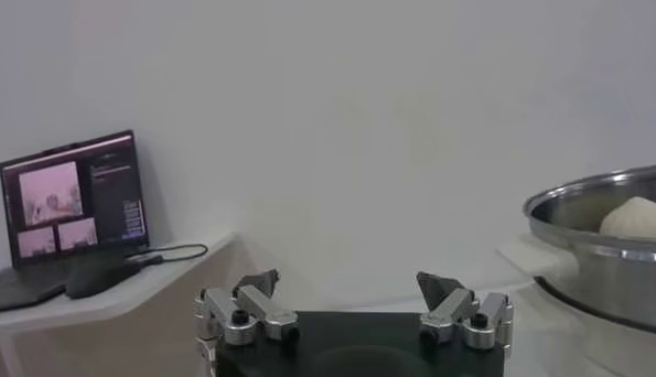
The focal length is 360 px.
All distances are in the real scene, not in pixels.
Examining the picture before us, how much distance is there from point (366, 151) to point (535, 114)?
0.317 meters

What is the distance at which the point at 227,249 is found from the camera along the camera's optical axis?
795mm

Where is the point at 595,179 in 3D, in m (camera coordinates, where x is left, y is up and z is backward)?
(-0.342, 0.012, -0.451)

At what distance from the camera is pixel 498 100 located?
662mm

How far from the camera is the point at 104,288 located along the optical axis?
0.529 meters

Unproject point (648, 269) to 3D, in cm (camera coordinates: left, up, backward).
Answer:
(-23.2, -5.9, -25.5)

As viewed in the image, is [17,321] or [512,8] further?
[512,8]

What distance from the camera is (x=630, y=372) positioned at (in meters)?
0.291

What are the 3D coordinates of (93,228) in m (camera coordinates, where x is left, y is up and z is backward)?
(0.518, -0.089, -0.805)

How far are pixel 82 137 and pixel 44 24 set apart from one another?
0.867 feet

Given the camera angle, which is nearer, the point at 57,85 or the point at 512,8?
the point at 512,8

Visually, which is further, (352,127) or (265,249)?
(265,249)

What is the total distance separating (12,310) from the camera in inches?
21.01

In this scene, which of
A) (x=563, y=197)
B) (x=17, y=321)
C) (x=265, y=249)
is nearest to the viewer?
(x=563, y=197)

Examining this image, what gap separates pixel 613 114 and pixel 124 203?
3.211 feet

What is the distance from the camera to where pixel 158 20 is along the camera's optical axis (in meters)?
0.774

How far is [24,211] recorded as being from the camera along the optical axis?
847 mm

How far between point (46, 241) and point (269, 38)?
2.235ft

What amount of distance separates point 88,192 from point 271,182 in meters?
0.417

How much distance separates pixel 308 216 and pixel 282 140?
165 millimetres

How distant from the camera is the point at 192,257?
0.613 metres

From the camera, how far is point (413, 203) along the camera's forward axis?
710mm

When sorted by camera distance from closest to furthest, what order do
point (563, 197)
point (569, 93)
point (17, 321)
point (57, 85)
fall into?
1. point (563, 197)
2. point (17, 321)
3. point (569, 93)
4. point (57, 85)
